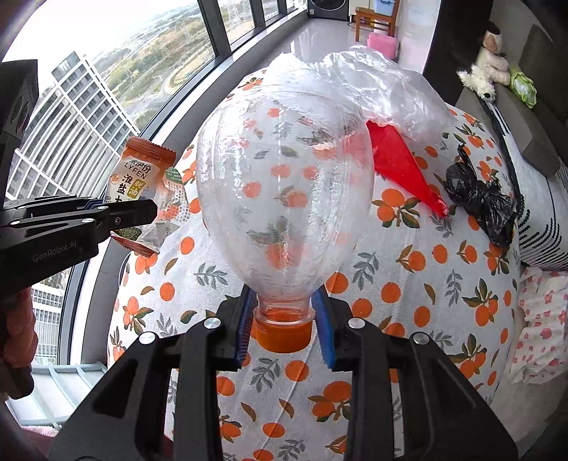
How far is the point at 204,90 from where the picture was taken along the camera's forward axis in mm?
1085

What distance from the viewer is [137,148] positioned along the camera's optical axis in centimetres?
12.6

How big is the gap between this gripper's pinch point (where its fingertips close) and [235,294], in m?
0.07

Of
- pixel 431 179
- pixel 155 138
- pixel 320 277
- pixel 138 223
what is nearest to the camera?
pixel 320 277

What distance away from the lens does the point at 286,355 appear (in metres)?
0.16

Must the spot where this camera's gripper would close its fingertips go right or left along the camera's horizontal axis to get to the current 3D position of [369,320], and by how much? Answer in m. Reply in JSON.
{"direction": "right", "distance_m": 0.071}

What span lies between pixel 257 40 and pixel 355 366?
2.16 meters

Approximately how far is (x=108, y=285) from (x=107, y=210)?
1.05m

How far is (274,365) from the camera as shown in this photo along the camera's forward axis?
0.16 m

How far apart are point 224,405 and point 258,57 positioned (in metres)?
2.12

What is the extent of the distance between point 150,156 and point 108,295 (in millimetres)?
1091

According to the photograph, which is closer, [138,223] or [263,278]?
[263,278]

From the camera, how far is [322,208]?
0.08 meters

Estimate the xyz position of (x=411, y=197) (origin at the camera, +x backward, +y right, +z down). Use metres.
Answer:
(-0.201, 0.134, -0.032)

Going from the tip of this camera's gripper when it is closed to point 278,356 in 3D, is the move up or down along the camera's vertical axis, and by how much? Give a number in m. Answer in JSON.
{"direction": "down", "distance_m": 0.070}

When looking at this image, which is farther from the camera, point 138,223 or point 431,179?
point 431,179

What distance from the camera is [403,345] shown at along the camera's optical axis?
0.215 ft

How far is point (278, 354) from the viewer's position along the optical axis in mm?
160

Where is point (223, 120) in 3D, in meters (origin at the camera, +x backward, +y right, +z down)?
(-0.077, -0.024, -0.042)

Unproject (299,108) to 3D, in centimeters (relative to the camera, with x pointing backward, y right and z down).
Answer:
(-7.7, 0.6, -4.7)

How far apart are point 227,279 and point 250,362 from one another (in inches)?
3.05

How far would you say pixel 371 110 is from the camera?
161 mm

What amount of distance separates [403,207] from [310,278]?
0.16m

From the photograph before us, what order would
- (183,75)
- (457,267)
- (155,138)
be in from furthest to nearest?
1. (183,75)
2. (155,138)
3. (457,267)

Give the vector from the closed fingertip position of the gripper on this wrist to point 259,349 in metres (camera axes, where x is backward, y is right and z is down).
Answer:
(-0.033, -0.022, 0.066)

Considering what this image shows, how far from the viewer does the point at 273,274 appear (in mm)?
87
